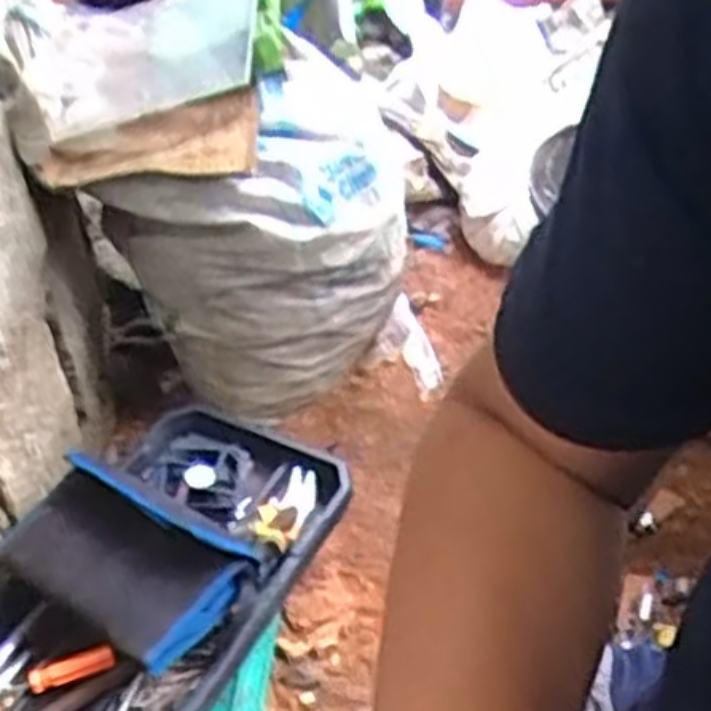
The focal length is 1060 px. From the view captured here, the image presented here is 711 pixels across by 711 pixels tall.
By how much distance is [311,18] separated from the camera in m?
2.412

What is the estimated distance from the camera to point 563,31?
2270 mm

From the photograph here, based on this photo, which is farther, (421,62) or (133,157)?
(421,62)

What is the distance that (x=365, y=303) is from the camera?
4.225 feet

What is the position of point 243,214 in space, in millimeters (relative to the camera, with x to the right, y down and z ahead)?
(-121, -151, 1130)

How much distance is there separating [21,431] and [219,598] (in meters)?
0.309

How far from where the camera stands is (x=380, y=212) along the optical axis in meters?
1.219

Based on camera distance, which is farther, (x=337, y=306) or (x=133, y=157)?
(x=337, y=306)

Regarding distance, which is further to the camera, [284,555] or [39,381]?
[39,381]

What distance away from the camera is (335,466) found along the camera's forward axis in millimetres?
1118

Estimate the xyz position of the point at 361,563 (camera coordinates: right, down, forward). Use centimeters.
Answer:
(0.6, 22.8, 115.9)

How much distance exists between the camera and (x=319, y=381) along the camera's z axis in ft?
4.295

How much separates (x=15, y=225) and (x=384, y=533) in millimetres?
524

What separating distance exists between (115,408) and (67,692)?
497 millimetres

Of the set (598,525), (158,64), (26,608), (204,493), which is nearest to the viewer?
(598,525)

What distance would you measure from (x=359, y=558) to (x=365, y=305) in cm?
31.1

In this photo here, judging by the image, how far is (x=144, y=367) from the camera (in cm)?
144.2

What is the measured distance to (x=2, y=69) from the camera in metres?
1.085

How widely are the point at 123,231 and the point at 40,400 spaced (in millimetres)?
248

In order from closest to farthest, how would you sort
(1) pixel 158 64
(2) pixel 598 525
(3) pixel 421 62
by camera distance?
(2) pixel 598 525, (1) pixel 158 64, (3) pixel 421 62

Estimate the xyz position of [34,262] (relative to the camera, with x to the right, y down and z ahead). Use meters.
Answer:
(-0.342, -0.099, 1.106)

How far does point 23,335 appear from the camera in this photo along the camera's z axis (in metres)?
1.084

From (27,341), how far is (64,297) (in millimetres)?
128
